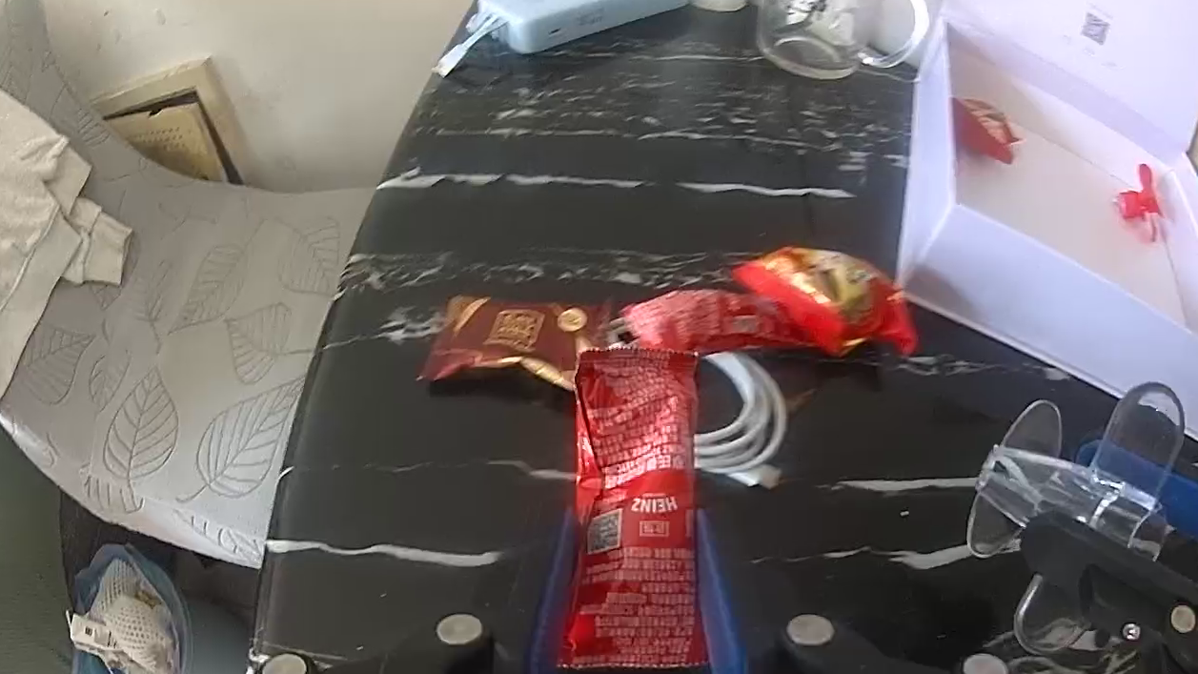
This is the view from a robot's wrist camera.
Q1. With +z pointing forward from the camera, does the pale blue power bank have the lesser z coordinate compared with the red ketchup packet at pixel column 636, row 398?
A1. No

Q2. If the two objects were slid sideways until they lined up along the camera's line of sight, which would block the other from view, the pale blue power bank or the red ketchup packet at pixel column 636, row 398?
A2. The red ketchup packet

